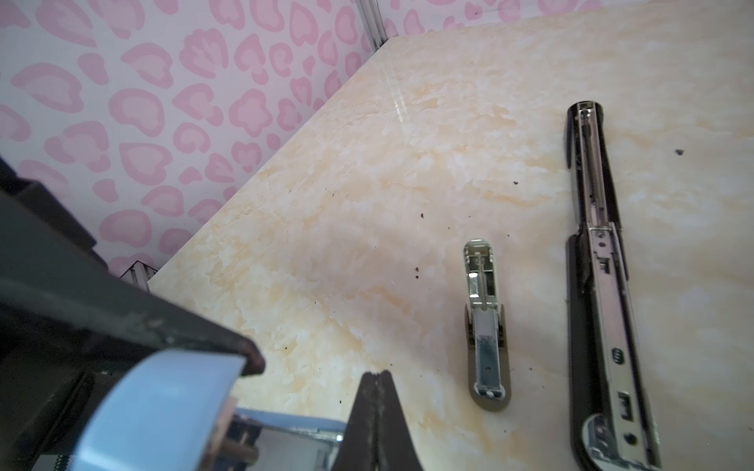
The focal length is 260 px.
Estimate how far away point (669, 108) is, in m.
0.25
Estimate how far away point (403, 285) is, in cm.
25.7
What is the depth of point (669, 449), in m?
0.14
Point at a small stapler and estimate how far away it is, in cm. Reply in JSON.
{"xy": [485, 326], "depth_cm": 18.7}
